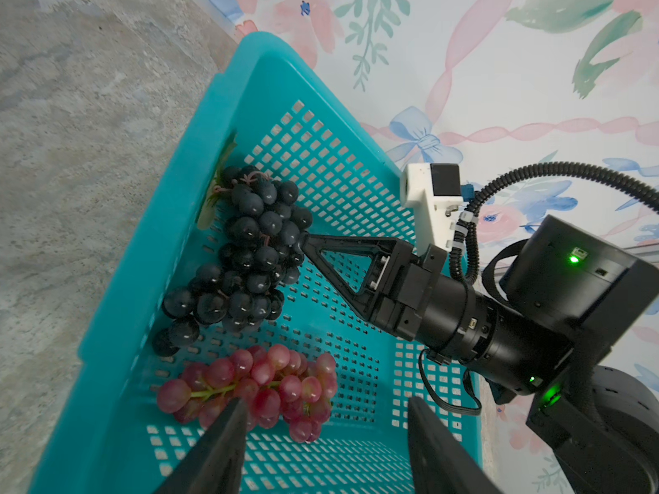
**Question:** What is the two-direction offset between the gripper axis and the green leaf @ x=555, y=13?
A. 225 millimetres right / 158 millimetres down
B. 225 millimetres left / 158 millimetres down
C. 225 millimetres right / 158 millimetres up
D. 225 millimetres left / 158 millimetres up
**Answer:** C

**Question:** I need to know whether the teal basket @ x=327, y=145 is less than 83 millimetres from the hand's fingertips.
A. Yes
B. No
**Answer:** B

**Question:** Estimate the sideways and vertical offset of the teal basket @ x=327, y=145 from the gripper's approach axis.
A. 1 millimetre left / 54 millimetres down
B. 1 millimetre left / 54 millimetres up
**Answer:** B

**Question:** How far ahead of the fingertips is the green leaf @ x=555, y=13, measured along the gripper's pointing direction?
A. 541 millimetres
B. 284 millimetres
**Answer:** B

